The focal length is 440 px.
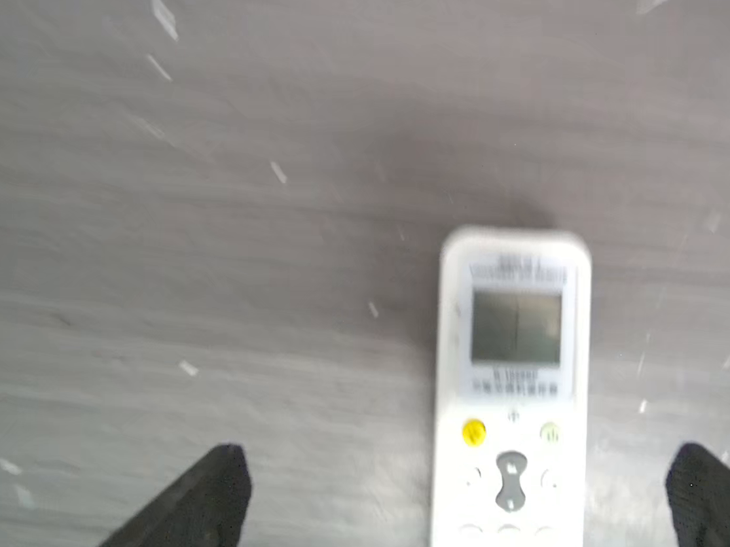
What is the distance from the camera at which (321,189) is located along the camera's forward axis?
16.8cm

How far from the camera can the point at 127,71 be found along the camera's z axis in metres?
0.176

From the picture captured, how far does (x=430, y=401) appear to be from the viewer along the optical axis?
16.7 centimetres

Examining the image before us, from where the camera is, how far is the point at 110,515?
0.188 metres

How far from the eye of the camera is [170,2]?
172 millimetres

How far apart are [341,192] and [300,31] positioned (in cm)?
5.9

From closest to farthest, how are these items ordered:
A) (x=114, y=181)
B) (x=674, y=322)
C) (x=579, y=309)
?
1. (x=579, y=309)
2. (x=674, y=322)
3. (x=114, y=181)

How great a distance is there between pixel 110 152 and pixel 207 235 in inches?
1.79

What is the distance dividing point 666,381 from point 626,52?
0.119 metres

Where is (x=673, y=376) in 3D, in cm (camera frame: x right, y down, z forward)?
(11.7, 3.7, 15.1)

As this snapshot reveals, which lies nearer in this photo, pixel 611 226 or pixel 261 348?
pixel 611 226

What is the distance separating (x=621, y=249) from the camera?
0.151m

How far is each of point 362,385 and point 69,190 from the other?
0.414 feet

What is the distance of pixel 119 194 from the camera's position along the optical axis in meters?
0.180

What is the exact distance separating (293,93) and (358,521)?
5.91 inches

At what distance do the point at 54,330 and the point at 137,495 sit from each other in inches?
2.49

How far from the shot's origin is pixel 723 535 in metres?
0.069

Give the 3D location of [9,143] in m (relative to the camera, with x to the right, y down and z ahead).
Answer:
(-0.126, -0.046, 0.185)

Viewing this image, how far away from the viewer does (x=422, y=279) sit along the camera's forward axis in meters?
0.164

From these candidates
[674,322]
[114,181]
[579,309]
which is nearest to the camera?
[579,309]

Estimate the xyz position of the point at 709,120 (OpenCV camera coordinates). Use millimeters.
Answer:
(132, -54, 142)

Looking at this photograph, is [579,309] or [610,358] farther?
[610,358]

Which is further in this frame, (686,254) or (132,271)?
(132,271)
